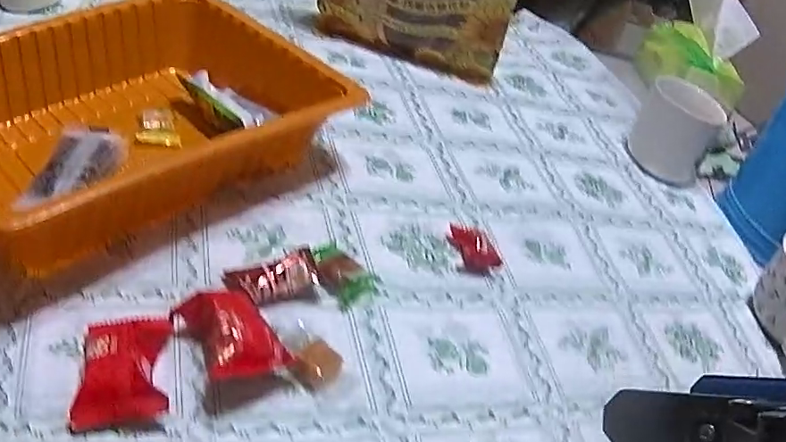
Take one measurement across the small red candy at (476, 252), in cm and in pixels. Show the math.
Actual span ≈ 3.8 cm
Edges: (461, 224), (489, 274)
Span in pixels = √((489 - 461)² + (274 - 224)²) = 57 px
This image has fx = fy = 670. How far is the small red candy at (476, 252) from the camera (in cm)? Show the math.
Distance from the camera = focal length × actual span / span in pixels = 670 × 3.8 / 57 = 44.7 cm
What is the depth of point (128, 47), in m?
0.485
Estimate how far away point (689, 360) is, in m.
0.421
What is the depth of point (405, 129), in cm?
53.8
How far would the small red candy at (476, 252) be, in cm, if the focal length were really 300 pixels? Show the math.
Distance from the camera = focal length × actual span / span in pixels = 300 × 3.8 / 57 = 20.0 cm
